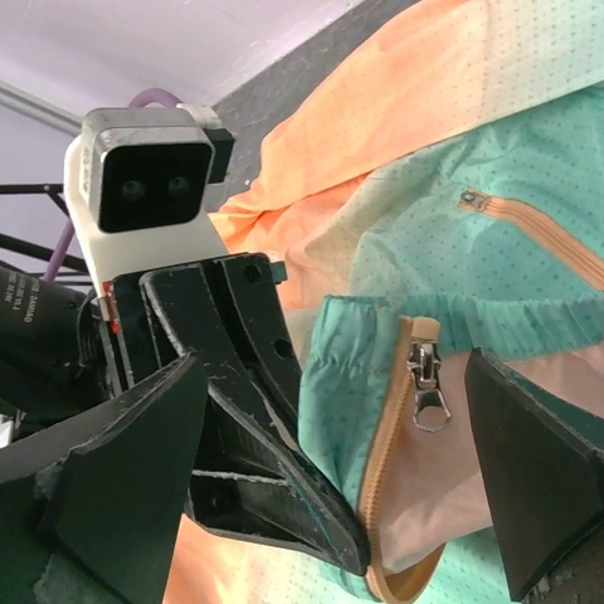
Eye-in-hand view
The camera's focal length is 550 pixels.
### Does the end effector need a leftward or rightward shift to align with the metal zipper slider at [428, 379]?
right

